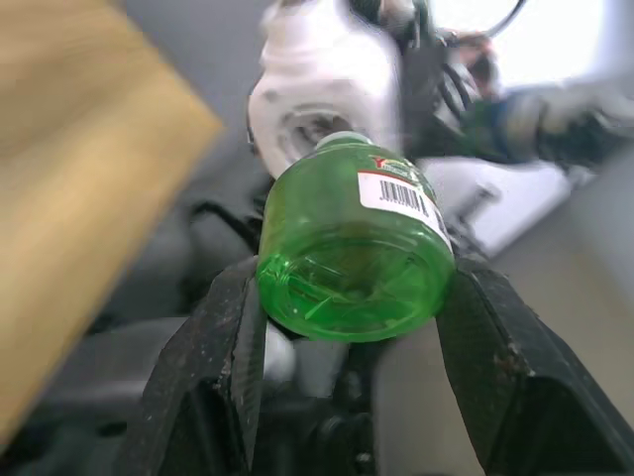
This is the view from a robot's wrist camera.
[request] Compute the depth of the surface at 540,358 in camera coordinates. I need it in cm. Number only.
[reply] 6.0
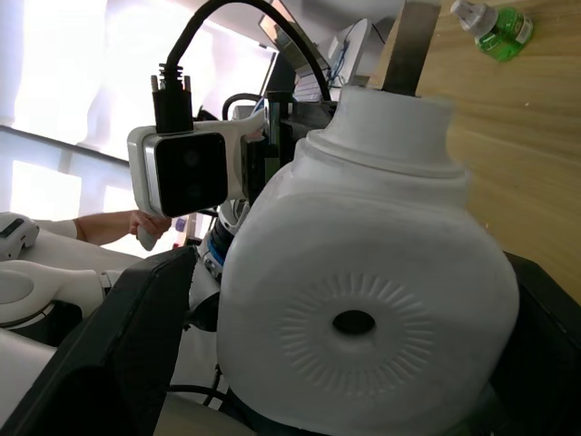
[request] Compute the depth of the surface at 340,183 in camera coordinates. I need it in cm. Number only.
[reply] 6.9
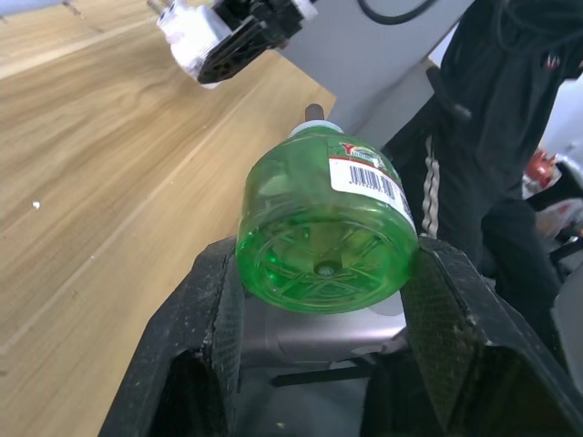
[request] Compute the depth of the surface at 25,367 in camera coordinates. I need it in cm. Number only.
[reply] 19.2
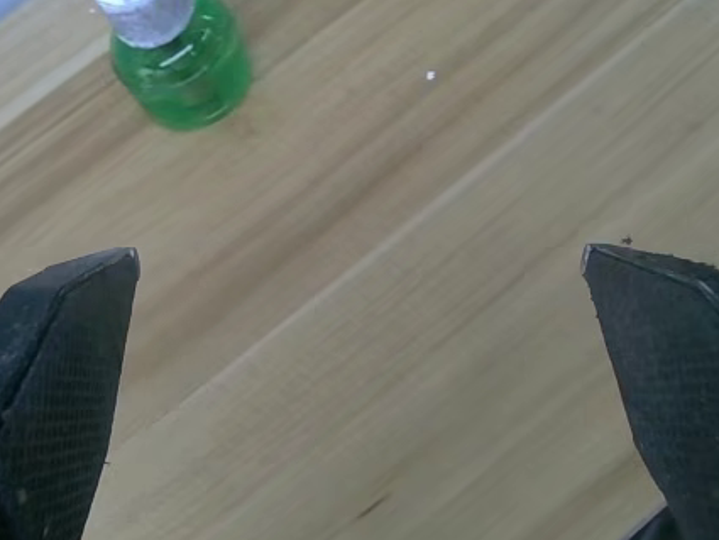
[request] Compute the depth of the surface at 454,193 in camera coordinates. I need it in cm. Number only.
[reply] 22.9
